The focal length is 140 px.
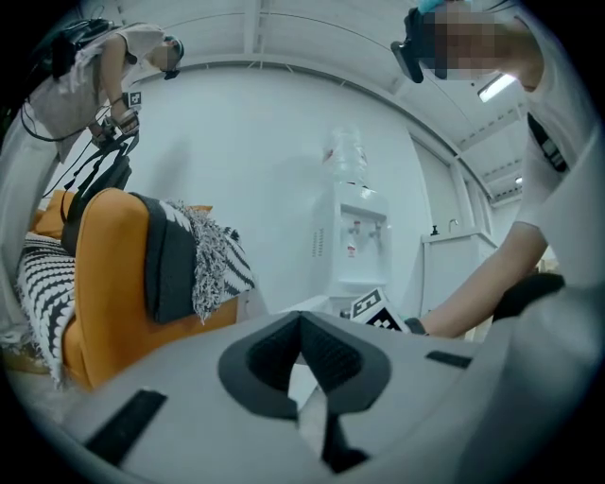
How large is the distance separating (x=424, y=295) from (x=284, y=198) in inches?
51.92

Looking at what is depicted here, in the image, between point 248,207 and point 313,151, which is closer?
point 248,207

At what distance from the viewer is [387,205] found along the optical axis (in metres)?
0.591

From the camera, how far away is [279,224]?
0.795 m

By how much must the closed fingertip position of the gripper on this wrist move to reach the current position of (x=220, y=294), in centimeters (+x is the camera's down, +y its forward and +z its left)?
(5.0, 13.8, 16.6)

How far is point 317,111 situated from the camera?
3.326 feet

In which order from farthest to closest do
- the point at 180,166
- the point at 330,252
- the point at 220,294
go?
the point at 180,166 > the point at 330,252 > the point at 220,294

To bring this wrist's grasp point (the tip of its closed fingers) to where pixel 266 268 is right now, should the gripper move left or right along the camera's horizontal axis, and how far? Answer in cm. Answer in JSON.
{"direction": "left", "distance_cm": 19.9}

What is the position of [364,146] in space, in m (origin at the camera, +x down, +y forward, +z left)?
(-0.815, 1.036, -0.538)

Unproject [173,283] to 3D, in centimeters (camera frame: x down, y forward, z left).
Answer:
(5.5, 14.9, 17.1)

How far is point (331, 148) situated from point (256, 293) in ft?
2.845

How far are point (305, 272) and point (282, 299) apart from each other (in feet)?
0.638

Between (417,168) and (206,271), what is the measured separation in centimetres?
190.9

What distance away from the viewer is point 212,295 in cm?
21.4

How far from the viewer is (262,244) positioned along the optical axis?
760 millimetres

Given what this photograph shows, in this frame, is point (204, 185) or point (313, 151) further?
point (313, 151)

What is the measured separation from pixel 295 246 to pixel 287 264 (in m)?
0.109

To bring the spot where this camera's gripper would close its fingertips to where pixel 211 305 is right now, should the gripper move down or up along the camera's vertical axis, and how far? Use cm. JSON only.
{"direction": "down", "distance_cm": 5.8}

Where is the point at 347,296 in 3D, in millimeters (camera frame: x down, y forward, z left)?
(195, 476, -163)

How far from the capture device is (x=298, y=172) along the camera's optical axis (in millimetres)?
869

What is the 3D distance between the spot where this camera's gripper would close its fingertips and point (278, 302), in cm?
69.3

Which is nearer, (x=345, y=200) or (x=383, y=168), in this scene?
(x=345, y=200)

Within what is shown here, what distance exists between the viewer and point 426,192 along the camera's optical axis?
1162 millimetres

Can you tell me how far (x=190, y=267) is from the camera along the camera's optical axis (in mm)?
185

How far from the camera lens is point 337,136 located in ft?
2.180

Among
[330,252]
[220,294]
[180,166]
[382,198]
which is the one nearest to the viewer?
[220,294]

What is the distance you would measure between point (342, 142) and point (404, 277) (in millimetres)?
1005
